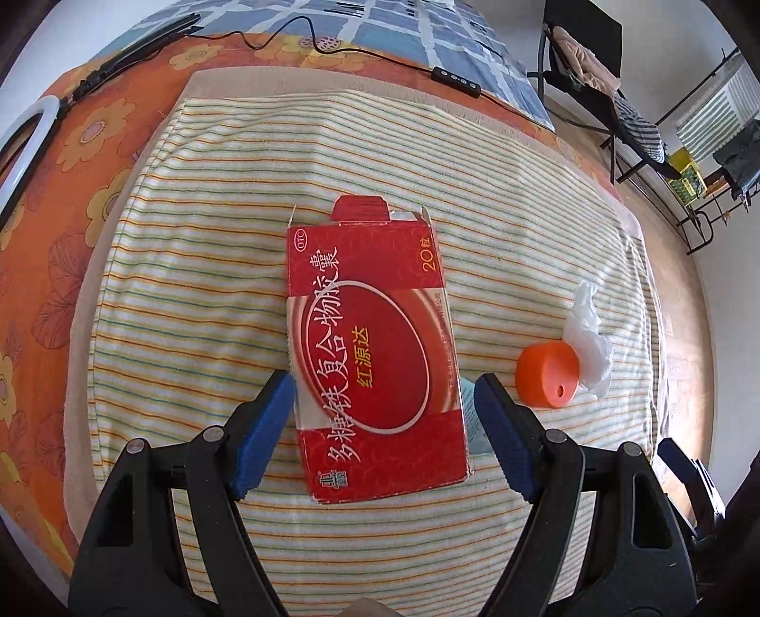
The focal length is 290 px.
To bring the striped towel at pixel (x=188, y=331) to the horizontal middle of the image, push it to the right.
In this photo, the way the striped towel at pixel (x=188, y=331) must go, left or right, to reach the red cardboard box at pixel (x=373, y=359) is right.
